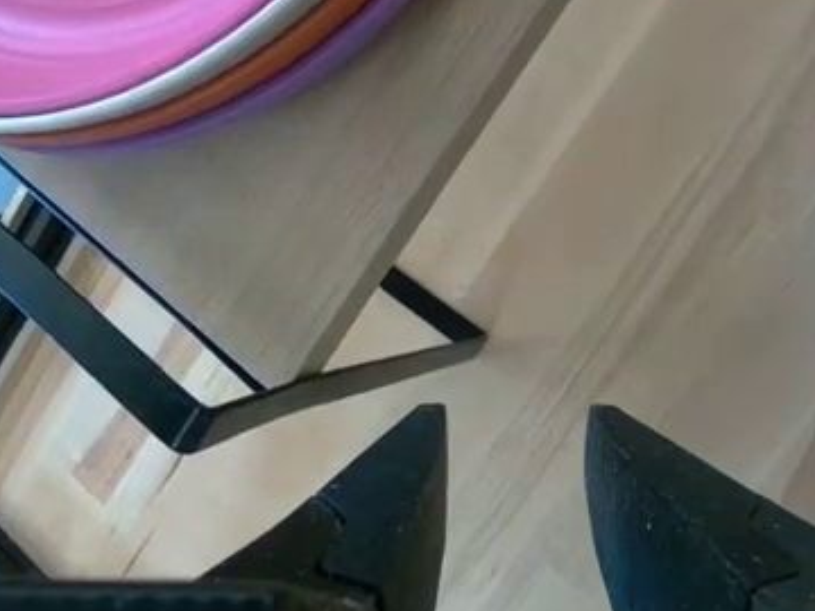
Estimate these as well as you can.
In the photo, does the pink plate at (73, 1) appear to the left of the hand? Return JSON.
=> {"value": true}
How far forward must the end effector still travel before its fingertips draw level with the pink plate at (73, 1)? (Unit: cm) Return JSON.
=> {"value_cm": 5.5}
